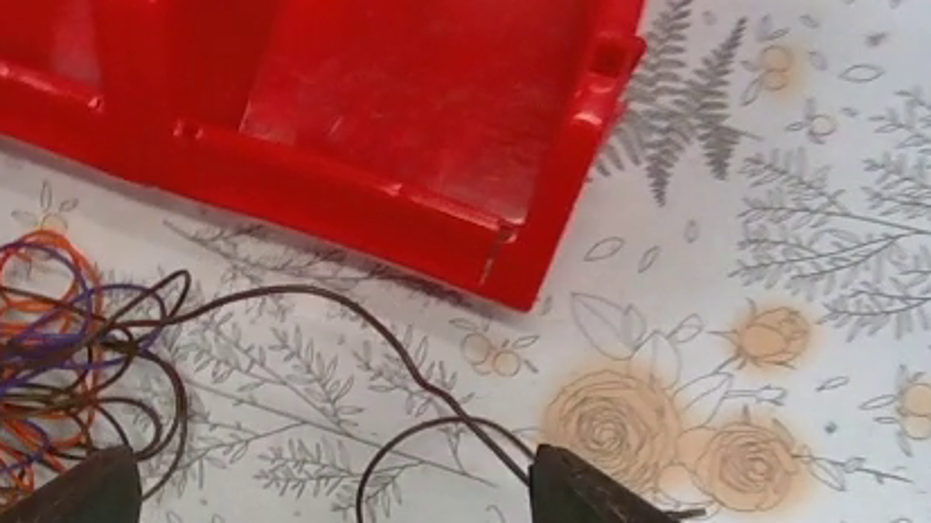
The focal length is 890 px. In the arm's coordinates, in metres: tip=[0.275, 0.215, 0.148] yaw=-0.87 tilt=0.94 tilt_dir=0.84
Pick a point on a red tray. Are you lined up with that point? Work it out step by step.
Red tray: pixel (337, 21)
Going straight down, the gripper lands at: (419, 437)
Error right in the picture ≈ -0.026 m
Error up in the picture ≈ 0.135 m
Picture right, in the arm's axes = (cos(yaw), sin(yaw)) = (cos(-0.87), sin(-0.87)) = (0.645, -0.764)
Picture up, in the arm's axes = (-sin(yaw), cos(yaw)) = (0.764, 0.645)
Move = error right * picture right + error up * picture up = -0.026 * (0.645, -0.764) + 0.135 * (0.764, 0.645) = (0.086, 0.107) m
New position = tip + move = (0.275, 0.215) + (0.086, 0.107) = (0.361, 0.322) m
Distance to move = sqrt(0.086^2 + 0.107^2) = 0.137 m
Lined up (within 0.02 m)? 0.137 >= 0.02, so no
